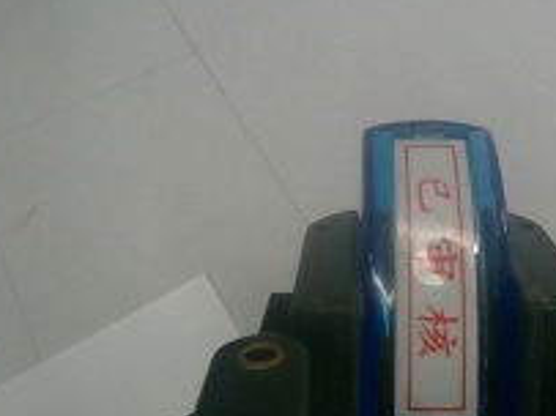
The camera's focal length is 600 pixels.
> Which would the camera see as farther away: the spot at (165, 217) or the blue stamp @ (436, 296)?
spot at (165, 217)
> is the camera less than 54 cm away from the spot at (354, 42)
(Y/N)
Y
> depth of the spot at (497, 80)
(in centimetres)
22.0
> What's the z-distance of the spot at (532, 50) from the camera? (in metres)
0.226
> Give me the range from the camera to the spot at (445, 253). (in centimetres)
8.6
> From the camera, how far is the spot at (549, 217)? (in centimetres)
18.9
